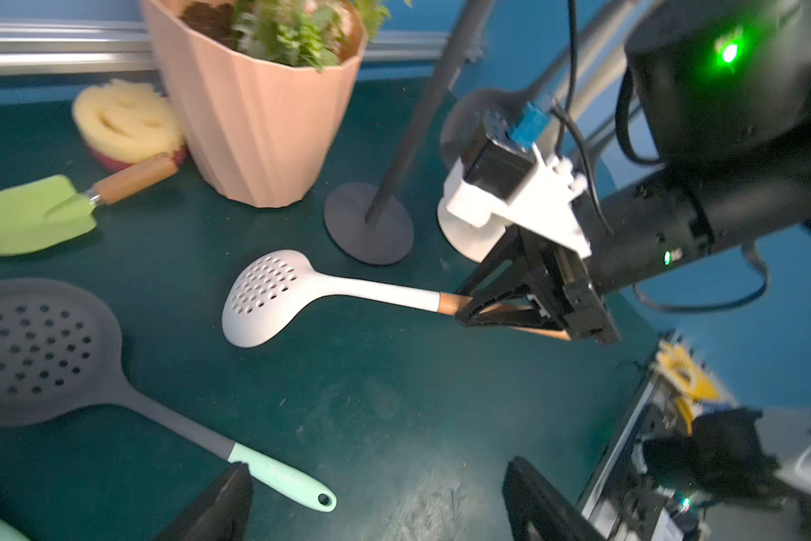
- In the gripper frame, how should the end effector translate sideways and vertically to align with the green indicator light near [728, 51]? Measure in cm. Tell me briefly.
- Shift 14.6 cm to the right and 11.5 cm up.
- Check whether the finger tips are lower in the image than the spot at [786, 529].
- No.
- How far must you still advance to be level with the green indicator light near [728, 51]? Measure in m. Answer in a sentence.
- The approach depth from the fingertips to the green indicator light near [728, 51] is about 0.093 m.
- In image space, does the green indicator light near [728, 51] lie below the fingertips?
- No.
